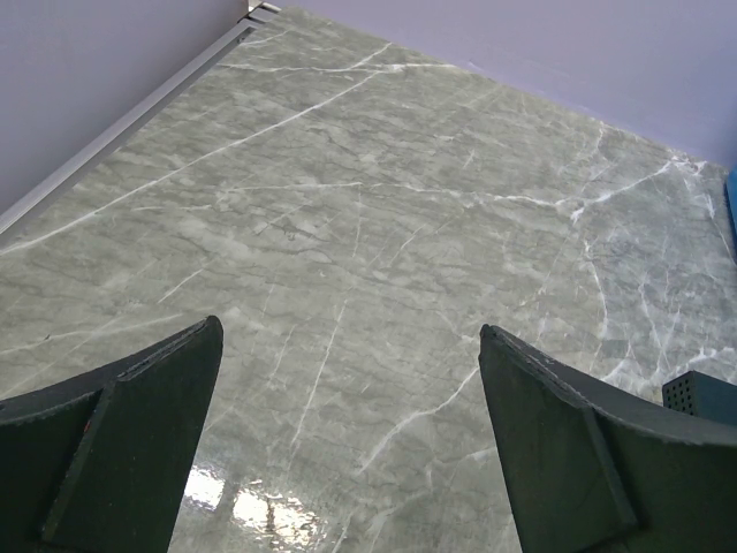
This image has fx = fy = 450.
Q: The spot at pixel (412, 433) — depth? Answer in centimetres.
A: 22.9 centimetres or so.
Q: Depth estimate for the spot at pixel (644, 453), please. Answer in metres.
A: The spot at pixel (644, 453) sits about 0.061 metres away.
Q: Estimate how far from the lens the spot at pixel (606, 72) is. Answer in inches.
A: Close to 16.4 inches.
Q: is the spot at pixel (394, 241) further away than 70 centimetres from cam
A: Nope
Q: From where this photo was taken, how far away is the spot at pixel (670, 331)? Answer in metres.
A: 0.301 metres, roughly.
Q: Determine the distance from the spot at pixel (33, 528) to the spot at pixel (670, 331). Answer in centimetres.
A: About 34.6 centimetres.
